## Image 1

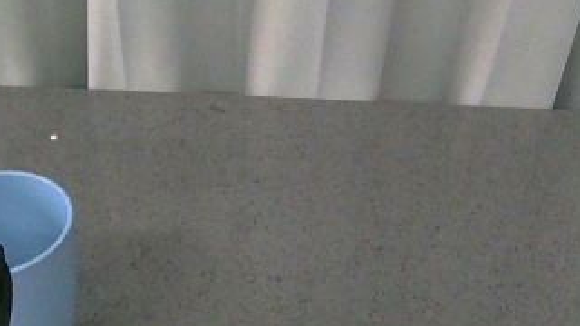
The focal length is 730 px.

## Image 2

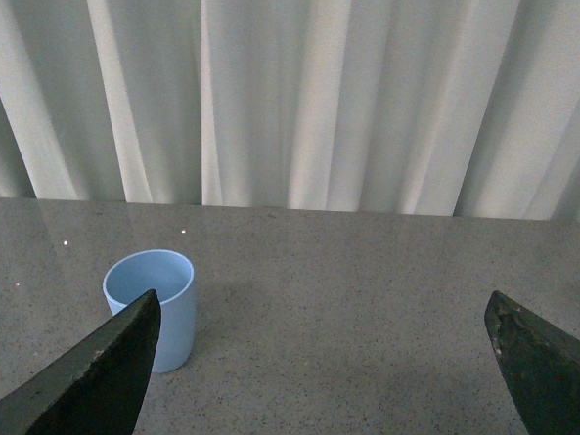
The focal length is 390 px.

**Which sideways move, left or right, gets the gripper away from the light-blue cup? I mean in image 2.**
right

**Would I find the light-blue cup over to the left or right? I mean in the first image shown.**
left

